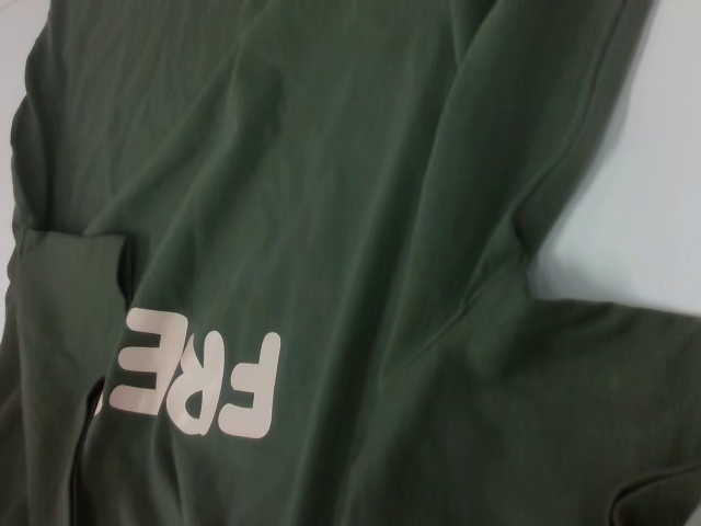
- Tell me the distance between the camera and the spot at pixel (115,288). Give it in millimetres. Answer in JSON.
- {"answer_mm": 378}
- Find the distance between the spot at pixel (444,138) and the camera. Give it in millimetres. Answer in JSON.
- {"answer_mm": 237}
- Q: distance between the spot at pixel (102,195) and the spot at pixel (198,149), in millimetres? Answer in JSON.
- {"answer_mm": 95}
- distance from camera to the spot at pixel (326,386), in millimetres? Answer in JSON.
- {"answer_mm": 261}
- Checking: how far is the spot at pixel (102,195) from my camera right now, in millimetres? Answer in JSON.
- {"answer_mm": 422}
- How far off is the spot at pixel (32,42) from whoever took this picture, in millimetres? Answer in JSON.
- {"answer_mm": 571}
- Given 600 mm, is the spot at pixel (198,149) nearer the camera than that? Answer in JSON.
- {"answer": true}
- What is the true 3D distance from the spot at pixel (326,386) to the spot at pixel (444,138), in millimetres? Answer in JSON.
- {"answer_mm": 105}
